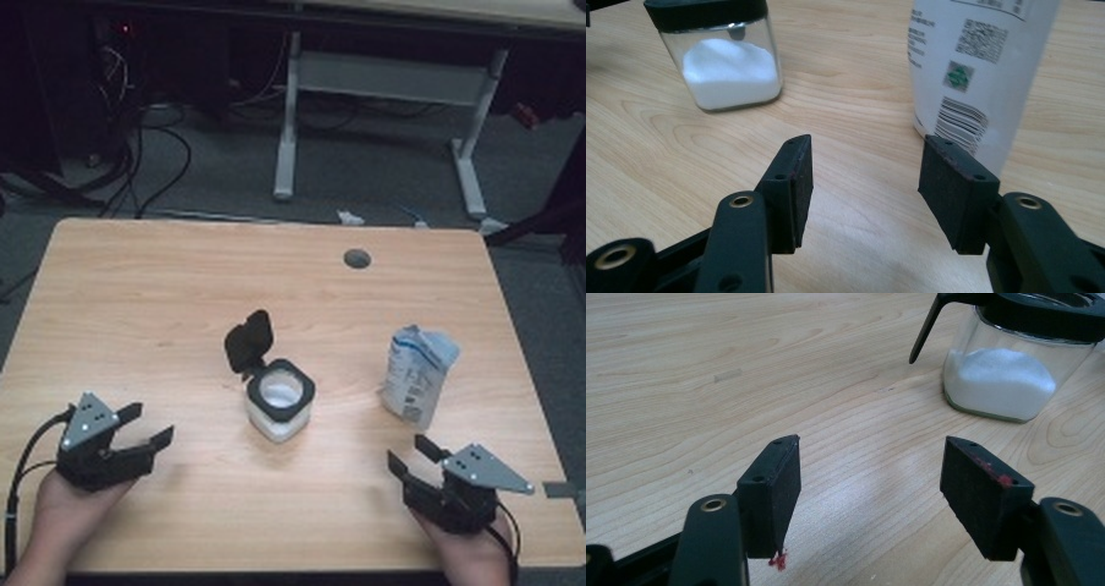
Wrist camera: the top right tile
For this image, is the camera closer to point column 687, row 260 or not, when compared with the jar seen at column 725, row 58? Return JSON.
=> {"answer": true}
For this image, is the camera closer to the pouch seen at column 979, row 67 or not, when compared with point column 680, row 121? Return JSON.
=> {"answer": true}
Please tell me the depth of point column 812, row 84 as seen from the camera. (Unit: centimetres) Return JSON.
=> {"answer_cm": 24.0}
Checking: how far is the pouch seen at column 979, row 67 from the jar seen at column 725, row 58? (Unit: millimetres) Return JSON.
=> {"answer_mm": 164}
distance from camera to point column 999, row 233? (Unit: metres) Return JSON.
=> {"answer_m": 0.068}
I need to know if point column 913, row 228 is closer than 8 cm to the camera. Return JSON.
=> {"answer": false}
